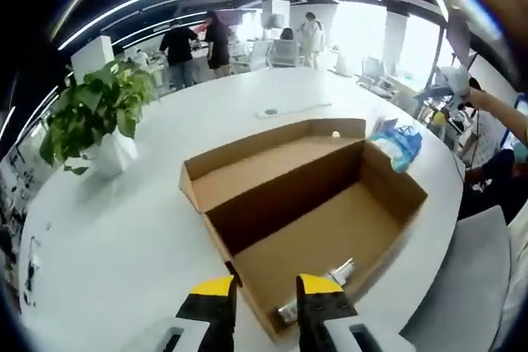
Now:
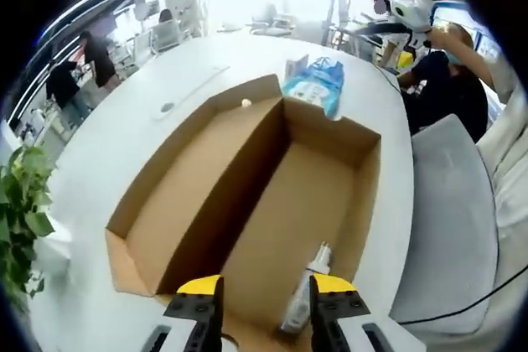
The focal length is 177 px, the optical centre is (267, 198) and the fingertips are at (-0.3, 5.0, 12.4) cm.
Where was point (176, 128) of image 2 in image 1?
[272, 129]
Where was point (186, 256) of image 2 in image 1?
[233, 213]
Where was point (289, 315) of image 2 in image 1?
[288, 307]
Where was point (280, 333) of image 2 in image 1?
[275, 316]
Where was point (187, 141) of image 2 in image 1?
[277, 143]
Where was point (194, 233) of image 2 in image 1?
[249, 200]
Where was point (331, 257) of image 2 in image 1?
[352, 273]
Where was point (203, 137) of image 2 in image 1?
[292, 145]
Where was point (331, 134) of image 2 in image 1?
[390, 181]
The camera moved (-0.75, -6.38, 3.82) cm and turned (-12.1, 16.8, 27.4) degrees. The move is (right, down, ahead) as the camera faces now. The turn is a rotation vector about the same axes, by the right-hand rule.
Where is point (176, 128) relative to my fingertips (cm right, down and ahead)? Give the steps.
Match in image 1: (272, 129)
Lens distortion: too large to triangulate
Estimated depth ≈ 25.7 cm
Right of the camera ≈ -15.5 cm
Down from the camera ≈ -12.0 cm
Offset = (right, down, depth) − fingertips = (-15.5, -12.0, 25.7) − (-0.3, 5.0, 12.4) = (-15.2, -17.0, 13.3) cm
Would closing now pinch that exact spot? no
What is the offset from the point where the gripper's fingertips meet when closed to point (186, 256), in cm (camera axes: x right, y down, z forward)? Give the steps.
Match in image 1: (233, 213)
Lens distortion: too large to triangulate
Estimated depth ≈ 15.6 cm
Right of the camera ≈ -8.0 cm
Down from the camera ≈ 5.8 cm
Offset = (right, down, depth) − fingertips = (-8.0, 5.8, 15.6) − (-0.3, 5.0, 12.4) = (-7.7, 0.8, 3.2) cm
Would closing now pinch that exact spot? no
